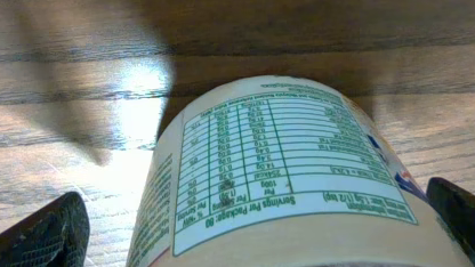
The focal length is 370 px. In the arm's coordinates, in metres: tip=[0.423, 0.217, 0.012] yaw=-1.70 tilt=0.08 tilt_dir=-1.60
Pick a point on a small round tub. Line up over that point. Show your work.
Small round tub: at (273, 163)
Going straight down, the gripper lands at: (241, 167)
Offset right in the picture ~ 0.004 m
Offset up in the picture ~ 0.029 m
Picture right, in the arm's axes = (cos(yaw), sin(yaw)) = (cos(-1.70), sin(-1.70)) = (-0.129, -0.992)
Picture up, in the arm's axes = (-sin(yaw), cos(yaw)) = (0.992, -0.129)
Move = offset right * picture right + offset up * picture up = 0.004 * (-0.129, -0.992) + 0.029 * (0.992, -0.129) = (0.028, -0.008) m
New position = tip + move = (0.423, 0.217) + (0.028, -0.008) = (0.451, 0.209) m
Distance to move = sqrt(0.028**2 + (-0.008)**2) = 0.029 m
Lined up before the move (within 0.02 m)? 0.029 >= 0.02, so no
